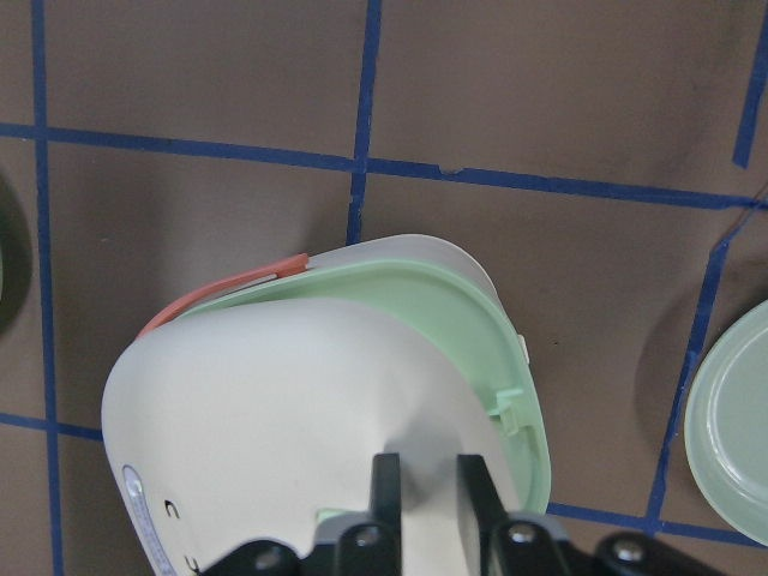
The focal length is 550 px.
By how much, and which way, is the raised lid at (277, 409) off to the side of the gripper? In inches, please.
left 2.0
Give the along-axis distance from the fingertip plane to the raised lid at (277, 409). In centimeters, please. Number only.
3.5
